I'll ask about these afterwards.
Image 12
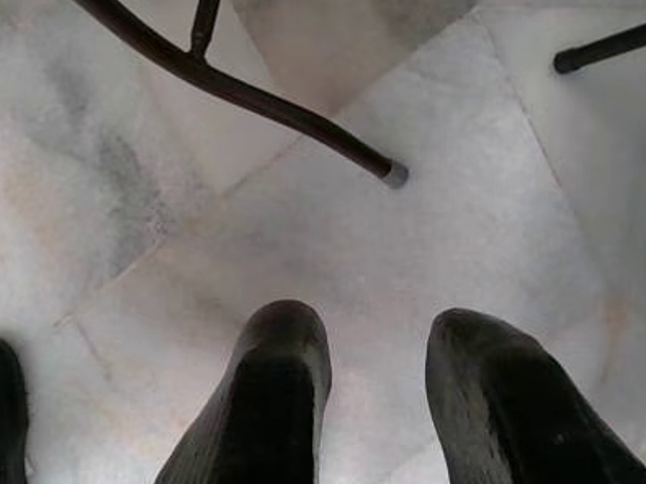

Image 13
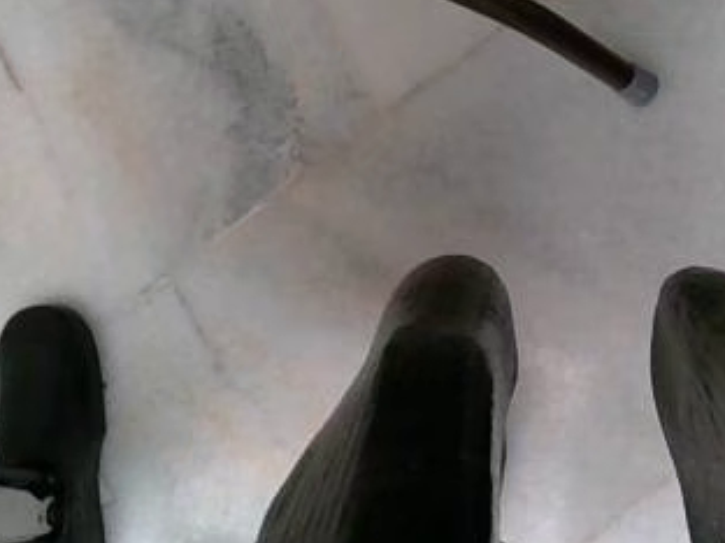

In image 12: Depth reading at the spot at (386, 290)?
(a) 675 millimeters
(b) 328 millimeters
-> a
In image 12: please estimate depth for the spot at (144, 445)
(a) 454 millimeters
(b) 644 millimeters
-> b
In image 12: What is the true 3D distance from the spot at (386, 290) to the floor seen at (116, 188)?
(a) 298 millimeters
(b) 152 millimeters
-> a
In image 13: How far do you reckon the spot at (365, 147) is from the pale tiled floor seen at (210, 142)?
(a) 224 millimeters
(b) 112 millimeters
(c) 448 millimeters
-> b
